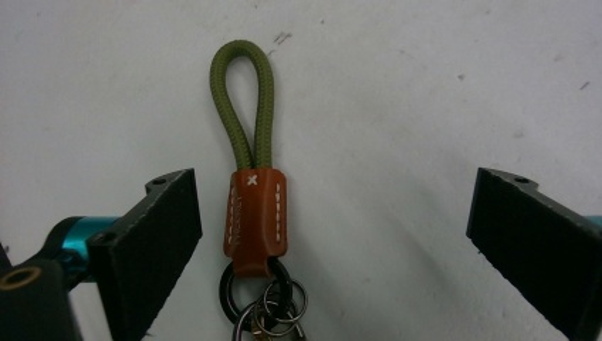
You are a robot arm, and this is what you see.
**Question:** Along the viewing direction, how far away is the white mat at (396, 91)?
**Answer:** The depth is 0.133m.

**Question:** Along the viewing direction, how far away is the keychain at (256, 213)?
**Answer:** The depth is 0.115m.

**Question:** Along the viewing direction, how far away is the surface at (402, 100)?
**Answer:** The depth is 0.132m.

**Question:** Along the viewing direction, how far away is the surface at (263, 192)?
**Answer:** The depth is 0.118m.

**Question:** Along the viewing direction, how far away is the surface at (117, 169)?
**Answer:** The depth is 0.145m.

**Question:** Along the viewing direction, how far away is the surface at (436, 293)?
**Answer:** The depth is 0.108m.

